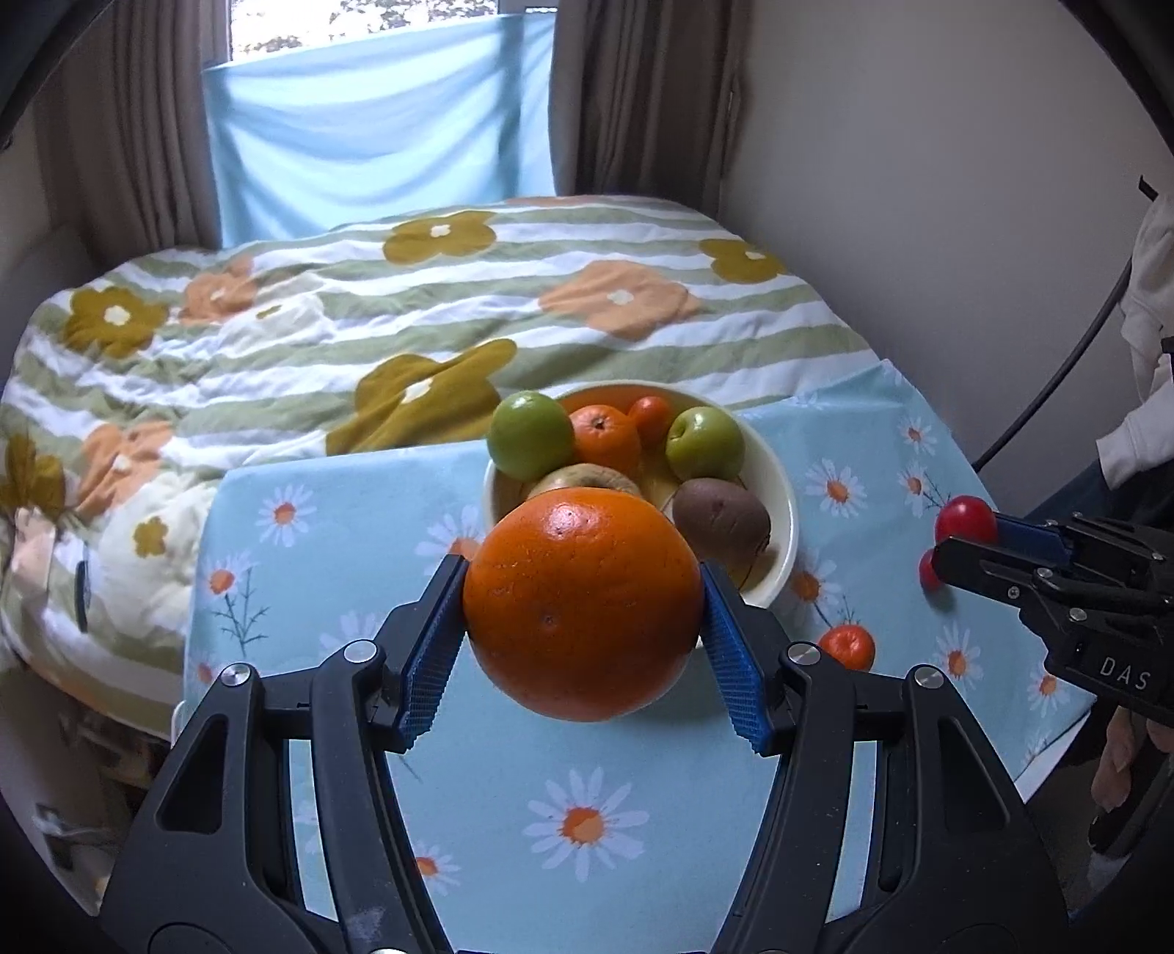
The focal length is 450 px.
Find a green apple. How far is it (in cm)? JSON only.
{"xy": [706, 445], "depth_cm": 28.3}
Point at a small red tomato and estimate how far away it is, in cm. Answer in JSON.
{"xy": [850, 643], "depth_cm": 21.7}
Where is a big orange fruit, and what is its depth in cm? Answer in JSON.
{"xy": [585, 597], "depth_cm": 8.8}
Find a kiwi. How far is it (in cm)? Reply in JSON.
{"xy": [719, 518], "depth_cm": 25.5}
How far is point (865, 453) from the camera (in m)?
0.357
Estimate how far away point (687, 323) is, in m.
0.767
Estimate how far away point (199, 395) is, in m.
0.608
